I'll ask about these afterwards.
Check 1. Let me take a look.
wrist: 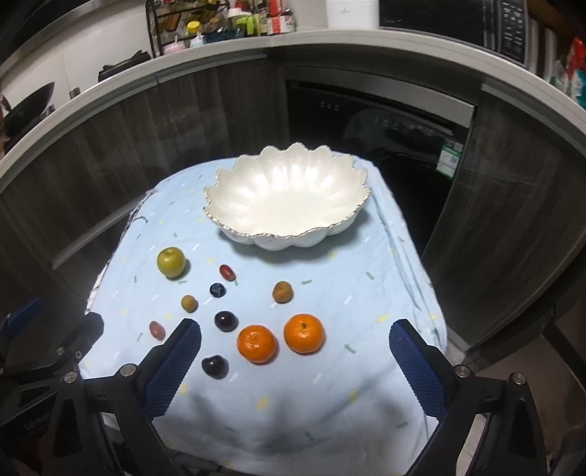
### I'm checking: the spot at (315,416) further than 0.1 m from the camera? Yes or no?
yes

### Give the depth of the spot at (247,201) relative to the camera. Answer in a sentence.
The distance between the lens and the spot at (247,201) is 0.456 m.

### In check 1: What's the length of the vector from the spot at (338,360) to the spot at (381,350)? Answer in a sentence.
The Euclidean distance from the spot at (338,360) to the spot at (381,350) measures 0.053 m.

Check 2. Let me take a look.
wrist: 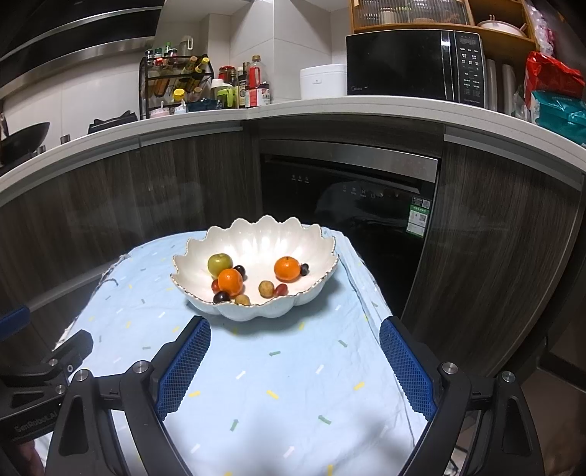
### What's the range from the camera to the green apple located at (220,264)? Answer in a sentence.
The camera is separated from the green apple located at (220,264) by 0.400 m.

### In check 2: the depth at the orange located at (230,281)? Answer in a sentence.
The range from the camera to the orange located at (230,281) is 0.358 m.

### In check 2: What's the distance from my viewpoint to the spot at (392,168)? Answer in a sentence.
Measured from the camera, the spot at (392,168) is 0.462 m away.

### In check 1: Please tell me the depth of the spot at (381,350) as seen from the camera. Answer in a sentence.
The camera sees the spot at (381,350) at a depth of 0.238 m.

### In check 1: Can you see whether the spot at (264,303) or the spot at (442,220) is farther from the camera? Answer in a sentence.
Between the spot at (264,303) and the spot at (442,220), the object deeper in the scene is the spot at (442,220).

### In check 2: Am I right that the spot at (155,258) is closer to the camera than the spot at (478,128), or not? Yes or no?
no

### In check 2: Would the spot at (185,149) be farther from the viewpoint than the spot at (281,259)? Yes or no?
yes

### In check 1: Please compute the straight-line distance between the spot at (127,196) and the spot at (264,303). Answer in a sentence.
As the crow flies, the spot at (127,196) to the spot at (264,303) is 0.593 m.

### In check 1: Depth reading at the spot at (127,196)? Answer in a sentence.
The distance between the lens and the spot at (127,196) is 0.589 m.

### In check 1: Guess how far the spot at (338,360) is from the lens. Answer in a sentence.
The z-distance from the camera to the spot at (338,360) is 0.237 m.

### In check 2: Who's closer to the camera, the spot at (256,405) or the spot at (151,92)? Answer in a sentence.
Looking at the spot at (256,405) and the spot at (151,92), what sits nearer the lens is the spot at (256,405).

